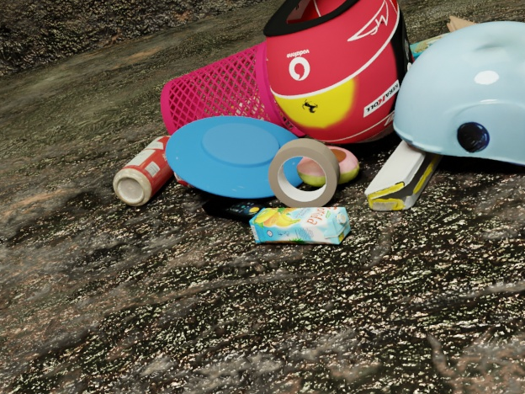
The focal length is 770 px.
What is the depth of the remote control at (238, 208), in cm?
108.1
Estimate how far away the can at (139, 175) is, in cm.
130.6
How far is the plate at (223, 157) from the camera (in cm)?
117.7
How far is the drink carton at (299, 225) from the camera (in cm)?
95.8
